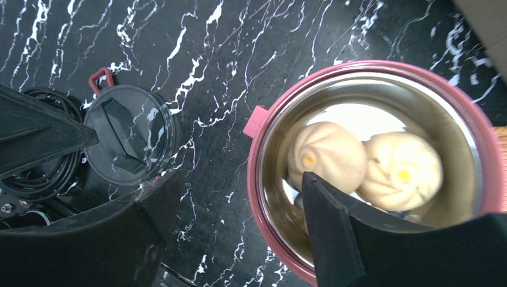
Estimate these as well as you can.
Would the centre of the photo get closer to the dark handle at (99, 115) if the dark handle were nudged slightly leftward?
A) yes B) no
B
The dark handle would end up on which side, left or right, if the picture were turned through 360°?
A) left B) right
A
